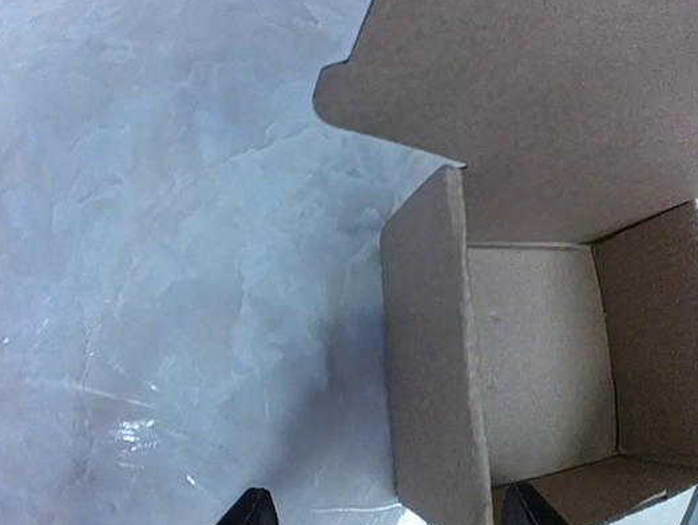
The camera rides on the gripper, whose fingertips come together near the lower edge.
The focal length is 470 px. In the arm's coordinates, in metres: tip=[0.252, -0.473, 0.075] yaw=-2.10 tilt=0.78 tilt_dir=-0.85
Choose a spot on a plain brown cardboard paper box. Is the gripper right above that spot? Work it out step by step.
Plain brown cardboard paper box: pixel (609, 89)
Going straight down, the gripper lands at: (331, 470)
Offset right in the image ≈ 0.041 m
Offset up in the image ≈ 0.086 m
Image right, in the arm's axes = (cos(yaw), sin(yaw)) = (cos(-2.10), sin(-2.10)) = (-0.505, -0.863)
Image up, in the arm's axes = (-sin(yaw), cos(yaw)) = (0.863, -0.505)
Move = offset right × image right + offset up × image up = 0.041 × (-0.505, -0.863) + 0.086 × (0.863, -0.505) = (0.054, -0.079) m
Target = tip + move = (0.252, -0.473) + (0.054, -0.079) = (0.306, -0.552) m
Distance to move = √(0.054² + (-0.079)²) = 0.096 m
Lined up (within 0.02 m)? 0.096 ≥ 0.02, so no
